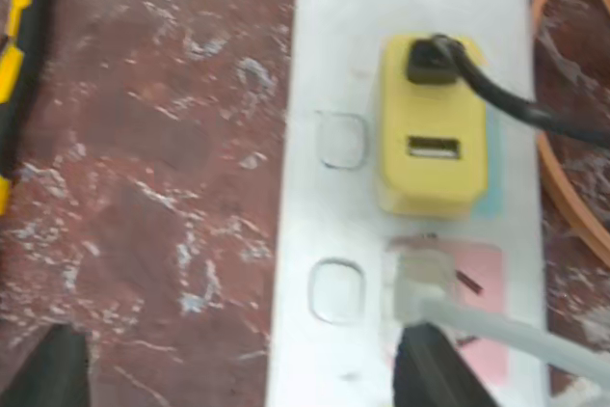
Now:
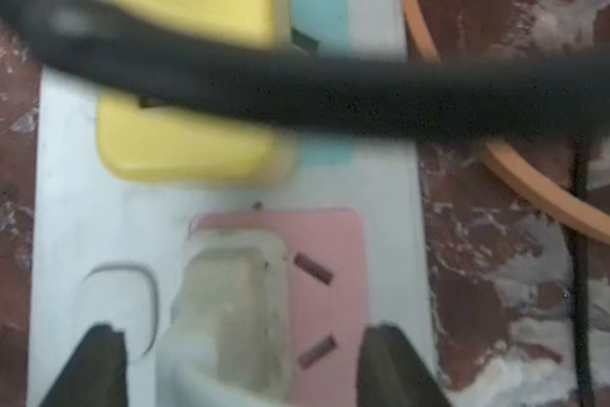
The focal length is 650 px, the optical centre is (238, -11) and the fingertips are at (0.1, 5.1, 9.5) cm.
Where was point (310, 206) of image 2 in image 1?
[470, 241]
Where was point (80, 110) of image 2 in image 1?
[317, 156]
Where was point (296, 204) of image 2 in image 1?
[460, 238]
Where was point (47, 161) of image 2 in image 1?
[289, 186]
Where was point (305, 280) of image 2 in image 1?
[462, 288]
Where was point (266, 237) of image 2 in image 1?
[441, 255]
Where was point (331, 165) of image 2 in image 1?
[486, 216]
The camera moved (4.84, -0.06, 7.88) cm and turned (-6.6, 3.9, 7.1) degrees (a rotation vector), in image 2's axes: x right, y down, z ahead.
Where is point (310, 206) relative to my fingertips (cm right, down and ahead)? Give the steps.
In image 1: (470, 241)
Lens distortion: small
With the camera's turn undone = (470, 241) rotated by (6.6, -3.9, -7.1) degrees = (437, 128)
Disparity in x = 437 - 310 = 127 px
Pixels from centre = 437 - 238 = 199 px
Depth = (focal length * move right - pixels from centre * move ahead) / disparity = (650 * 4.84 - 199 * 7.88) / 127 = (3146 - 1568.12) / 127 = 1577.88 / 127 = 12.4 cm
Right of the camera ≈ 1.4 cm
Down from the camera ≈ 3.9 cm
Offset = (right, down, depth) - fingertips = (1.4, 3.9, 12.4) - (0.1, 5.1, 9.5) = (1.3, -1.2, 2.9) cm
Would the fingertips close on that exact spot? no
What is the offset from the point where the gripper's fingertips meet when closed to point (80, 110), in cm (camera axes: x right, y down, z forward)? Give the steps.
In image 1: (317, 156)
Lens distortion: small
With the camera's turn undone = (317, 156) rotated by (6.6, -3.9, -7.1) degrees = (286, 70)
Disparity in x = 286 - 80 = 206 px
Pixels from centre = 286 - 238 = 48 px
Depth = (focal length * move right - pixels from centre * move ahead) / disparity = (650 * 4.84 - 48 * 7.88) / 206 = (3146 - 378.24) / 206 = 2767.76 / 206 = 13.4 cm
Right of the camera ≈ -3.3 cm
Down from the camera ≈ 2.3 cm
Offset = (right, down, depth) - fingertips = (-3.3, 2.3, 13.4) - (0.1, 5.1, 9.5) = (-3.4, -2.8, 3.9) cm
Would the fingertips close on that exact spot? no
